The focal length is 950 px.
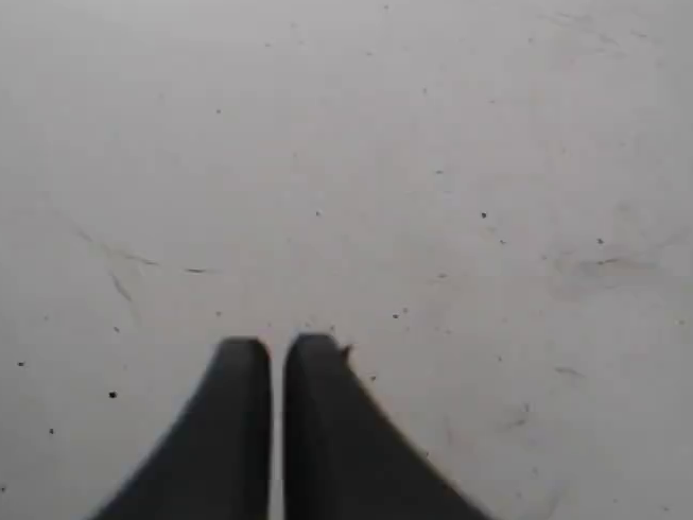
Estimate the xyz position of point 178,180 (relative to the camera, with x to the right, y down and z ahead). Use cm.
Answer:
(-4.1, -1.9, 23.0)

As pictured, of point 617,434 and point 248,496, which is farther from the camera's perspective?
point 617,434

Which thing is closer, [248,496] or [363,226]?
[248,496]

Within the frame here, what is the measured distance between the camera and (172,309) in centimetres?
23.3

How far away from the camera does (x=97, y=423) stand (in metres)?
0.23

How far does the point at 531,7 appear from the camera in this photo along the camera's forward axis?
242mm

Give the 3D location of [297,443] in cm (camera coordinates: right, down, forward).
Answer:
(-0.5, 1.8, 9.4)

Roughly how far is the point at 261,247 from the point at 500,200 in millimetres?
62

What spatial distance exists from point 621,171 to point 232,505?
0.20 meters

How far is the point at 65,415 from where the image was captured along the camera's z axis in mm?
231

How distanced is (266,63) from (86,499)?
11.5 centimetres

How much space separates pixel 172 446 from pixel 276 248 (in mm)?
149

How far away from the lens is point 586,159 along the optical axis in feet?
0.82

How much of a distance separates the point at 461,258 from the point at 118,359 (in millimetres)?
89

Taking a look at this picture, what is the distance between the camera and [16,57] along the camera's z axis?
0.22m

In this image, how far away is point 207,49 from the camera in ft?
0.75

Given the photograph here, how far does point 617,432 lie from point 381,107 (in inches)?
4.08

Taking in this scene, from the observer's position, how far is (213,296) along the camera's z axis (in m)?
0.23

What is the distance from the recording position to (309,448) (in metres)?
0.09

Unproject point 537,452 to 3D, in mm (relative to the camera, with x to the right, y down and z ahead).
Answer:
(48, 49, 255)
